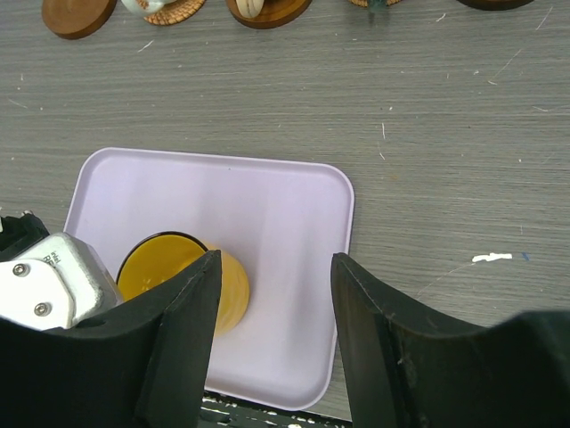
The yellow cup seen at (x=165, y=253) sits 173 millimetres from the gripper's fingertips.
